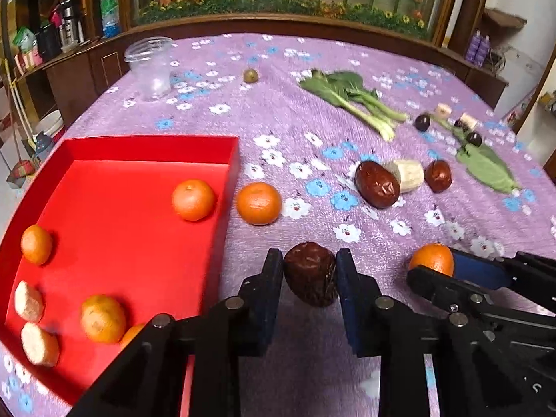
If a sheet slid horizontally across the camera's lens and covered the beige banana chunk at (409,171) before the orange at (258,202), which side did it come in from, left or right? Right.
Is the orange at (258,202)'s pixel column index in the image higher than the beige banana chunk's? No.
